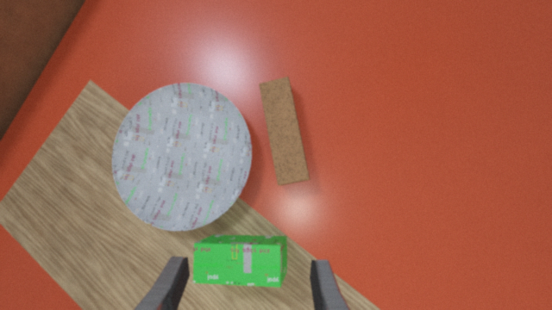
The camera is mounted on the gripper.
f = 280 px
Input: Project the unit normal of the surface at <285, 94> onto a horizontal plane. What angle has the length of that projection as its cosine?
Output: 90°
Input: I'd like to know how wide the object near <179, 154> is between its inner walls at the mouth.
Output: 21.9 centimeters
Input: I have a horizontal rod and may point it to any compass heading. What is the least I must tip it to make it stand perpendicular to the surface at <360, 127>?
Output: 90°
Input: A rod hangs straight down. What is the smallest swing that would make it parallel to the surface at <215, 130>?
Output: 90°
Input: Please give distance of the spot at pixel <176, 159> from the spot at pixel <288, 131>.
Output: 18.9 centimeters
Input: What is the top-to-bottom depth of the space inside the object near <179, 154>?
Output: 2.6 centimeters
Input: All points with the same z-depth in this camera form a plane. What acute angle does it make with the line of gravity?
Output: 79°
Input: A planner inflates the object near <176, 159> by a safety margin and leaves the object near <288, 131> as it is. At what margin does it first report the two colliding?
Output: 2.8 centimeters
